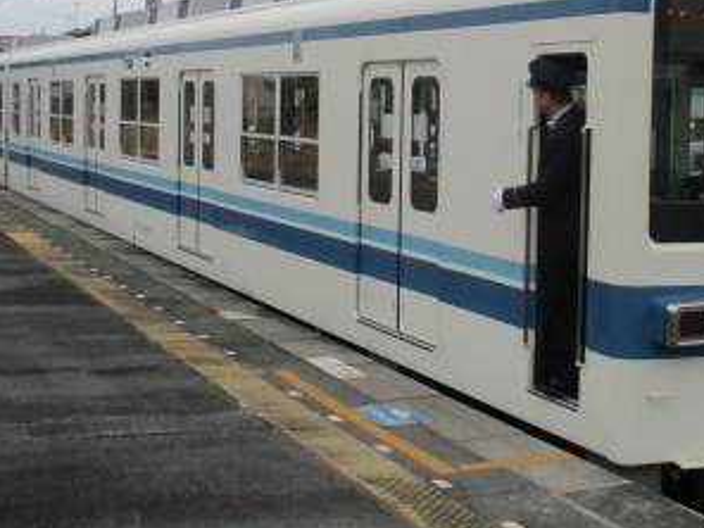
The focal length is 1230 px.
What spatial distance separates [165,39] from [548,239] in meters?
7.47

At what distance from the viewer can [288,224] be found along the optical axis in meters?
9.25

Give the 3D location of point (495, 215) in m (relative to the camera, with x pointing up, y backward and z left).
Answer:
(0.25, -6.37, -0.75)

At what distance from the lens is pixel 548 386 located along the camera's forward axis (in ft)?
20.0

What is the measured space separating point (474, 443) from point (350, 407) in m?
0.97

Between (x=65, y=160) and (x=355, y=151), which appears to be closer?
(x=355, y=151)

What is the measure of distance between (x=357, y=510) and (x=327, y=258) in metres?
3.49

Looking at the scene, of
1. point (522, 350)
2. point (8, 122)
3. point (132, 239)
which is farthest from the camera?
point (8, 122)

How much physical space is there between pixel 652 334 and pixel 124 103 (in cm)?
993

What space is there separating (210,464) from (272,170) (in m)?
3.98

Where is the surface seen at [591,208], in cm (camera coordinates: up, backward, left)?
(25, -544, -107)

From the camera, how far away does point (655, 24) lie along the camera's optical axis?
5163 millimetres

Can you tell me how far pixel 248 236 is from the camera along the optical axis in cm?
1029

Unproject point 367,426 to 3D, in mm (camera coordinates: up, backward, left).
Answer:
(-852, -6578, -88)

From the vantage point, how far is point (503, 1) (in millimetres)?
6202

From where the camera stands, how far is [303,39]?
28.8 ft

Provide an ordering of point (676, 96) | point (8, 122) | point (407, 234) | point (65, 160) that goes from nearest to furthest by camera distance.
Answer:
point (676, 96) → point (407, 234) → point (65, 160) → point (8, 122)

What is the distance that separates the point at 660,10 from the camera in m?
5.17

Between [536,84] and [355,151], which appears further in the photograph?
[355,151]

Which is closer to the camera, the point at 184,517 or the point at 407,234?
the point at 184,517

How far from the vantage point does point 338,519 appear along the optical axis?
5.21 m

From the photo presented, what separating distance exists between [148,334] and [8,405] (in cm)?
213

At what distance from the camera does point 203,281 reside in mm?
11863
